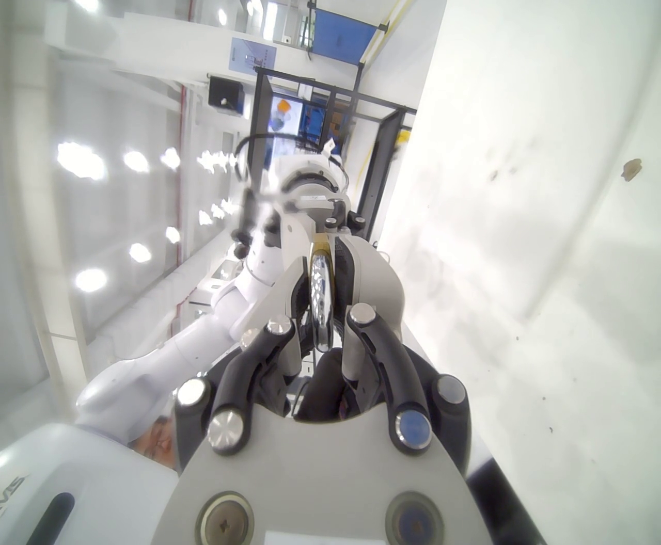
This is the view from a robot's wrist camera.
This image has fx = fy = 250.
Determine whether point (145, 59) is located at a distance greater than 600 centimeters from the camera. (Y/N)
N.
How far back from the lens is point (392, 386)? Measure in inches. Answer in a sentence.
From the lens, point (392, 386) is about 2.7 inches away.
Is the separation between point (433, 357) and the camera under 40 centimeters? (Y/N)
Y.
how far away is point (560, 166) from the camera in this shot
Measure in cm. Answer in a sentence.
From the lens, point (560, 166) is about 18.8 centimeters away.
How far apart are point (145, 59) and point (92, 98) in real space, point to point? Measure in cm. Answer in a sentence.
The actual distance between point (145, 59) and point (92, 98) is close to 96.7 centimeters.
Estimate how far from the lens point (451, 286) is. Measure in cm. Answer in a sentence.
In this image, the depth of point (451, 286) is roughly 30.8 centimeters.
